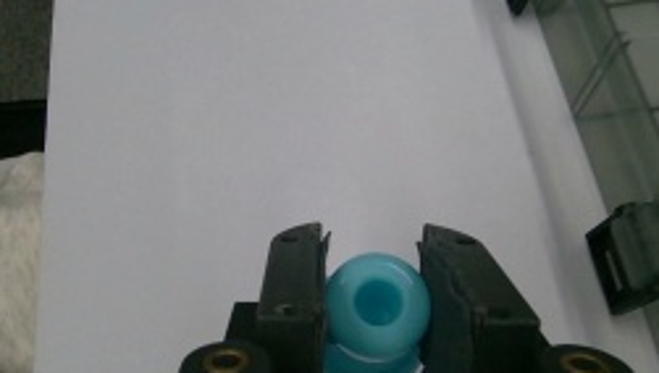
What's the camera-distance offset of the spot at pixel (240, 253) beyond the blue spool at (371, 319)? Approximately 99 millimetres
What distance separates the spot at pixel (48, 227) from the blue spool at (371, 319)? Approximately 147 millimetres
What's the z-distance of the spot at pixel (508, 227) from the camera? Approximately 191 millimetres
